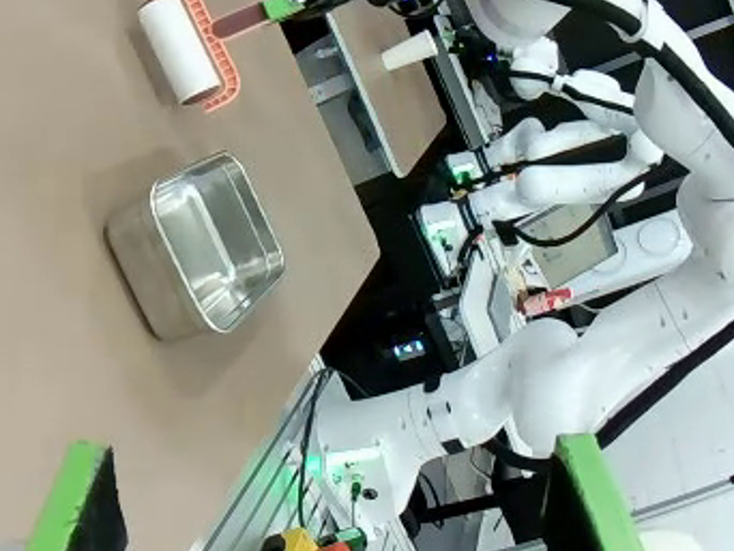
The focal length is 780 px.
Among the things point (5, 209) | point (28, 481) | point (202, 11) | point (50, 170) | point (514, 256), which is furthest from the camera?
point (514, 256)

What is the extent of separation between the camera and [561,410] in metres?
0.975

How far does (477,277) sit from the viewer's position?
8.103 feet

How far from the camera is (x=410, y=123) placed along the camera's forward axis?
8.050ft

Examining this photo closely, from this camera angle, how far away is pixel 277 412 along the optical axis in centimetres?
72.8

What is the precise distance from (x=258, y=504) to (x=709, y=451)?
344.6cm

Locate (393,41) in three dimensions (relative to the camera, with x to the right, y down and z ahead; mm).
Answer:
(98, -812, 2630)

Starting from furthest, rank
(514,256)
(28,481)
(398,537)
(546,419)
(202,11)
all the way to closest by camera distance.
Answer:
(514,256) > (398,537) > (546,419) > (202,11) > (28,481)

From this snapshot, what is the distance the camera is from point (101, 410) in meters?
0.497

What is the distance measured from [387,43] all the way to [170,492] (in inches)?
87.39

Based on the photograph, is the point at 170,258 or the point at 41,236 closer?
the point at 41,236

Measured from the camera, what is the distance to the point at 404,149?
89.07 inches

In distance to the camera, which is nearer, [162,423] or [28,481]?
[28,481]

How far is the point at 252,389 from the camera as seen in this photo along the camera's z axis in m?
0.696

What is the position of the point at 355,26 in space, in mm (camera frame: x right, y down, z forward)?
(-31, -737, 2232)

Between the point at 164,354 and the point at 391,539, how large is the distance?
0.751 metres

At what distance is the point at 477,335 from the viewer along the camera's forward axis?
229.2 cm

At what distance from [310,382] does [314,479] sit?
15.8 centimetres

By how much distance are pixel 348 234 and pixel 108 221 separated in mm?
555

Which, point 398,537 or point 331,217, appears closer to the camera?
point 331,217

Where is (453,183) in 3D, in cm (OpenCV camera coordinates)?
(28.4, -29.8, 251.2)

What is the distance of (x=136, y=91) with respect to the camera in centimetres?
68.0

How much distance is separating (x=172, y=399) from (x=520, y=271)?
263.1 cm
